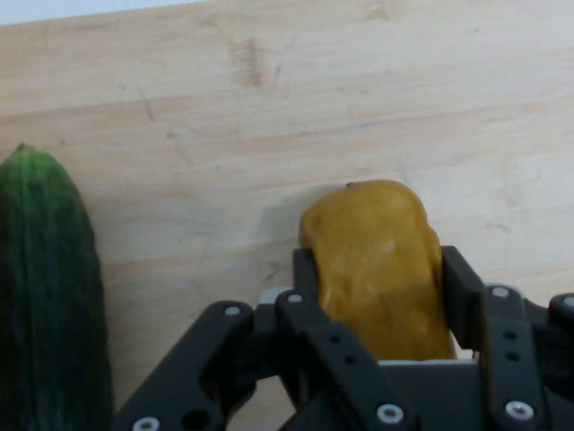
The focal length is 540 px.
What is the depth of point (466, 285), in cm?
15.8
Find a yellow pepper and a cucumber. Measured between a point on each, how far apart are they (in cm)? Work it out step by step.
Yellow pepper: at (381, 270), depth ≈ 17.2 cm
Cucumber: at (45, 305), depth ≈ 17.8 cm
Offset in the image plane ≈ 10.9 cm
Depth offset = 17.8 - 17.2 = 0.6 cm
Total distance = √(offset in the image plane² + depth offset²) = √(10.9² + 0.6²) = 10.9 cm
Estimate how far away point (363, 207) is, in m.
0.182
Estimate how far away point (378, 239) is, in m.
0.176
